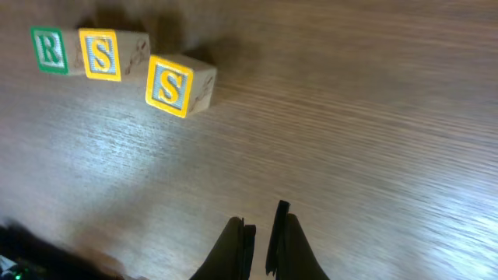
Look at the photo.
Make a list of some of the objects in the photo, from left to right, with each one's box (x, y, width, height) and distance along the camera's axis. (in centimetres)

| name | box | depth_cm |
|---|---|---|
| wooden letter block | [30, 26, 55, 49] | 17.8 |
| wooden letter block | [79, 29, 71, 53] | 16.4 |
| wooden letter block | [146, 55, 70, 62] | 15.6 |

